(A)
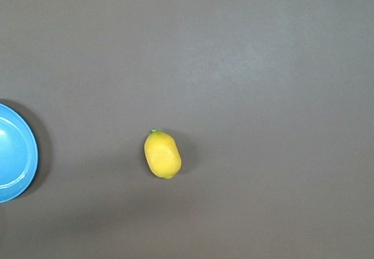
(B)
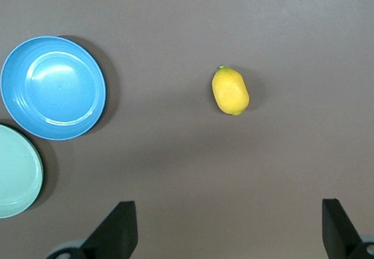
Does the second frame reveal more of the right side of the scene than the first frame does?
no
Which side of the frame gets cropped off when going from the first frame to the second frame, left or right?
right
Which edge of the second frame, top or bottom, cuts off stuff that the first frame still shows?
top
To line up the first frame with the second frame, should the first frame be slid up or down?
up
